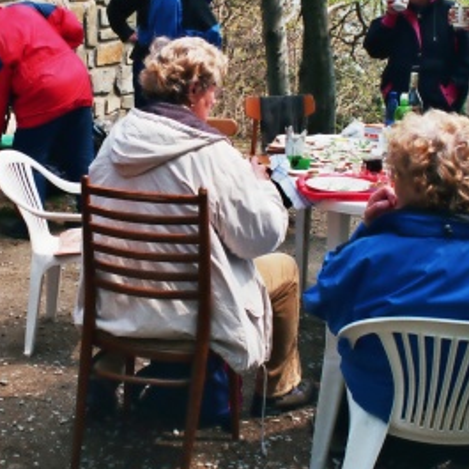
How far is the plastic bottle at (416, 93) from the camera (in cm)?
407.4
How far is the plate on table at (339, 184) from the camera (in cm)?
324.4
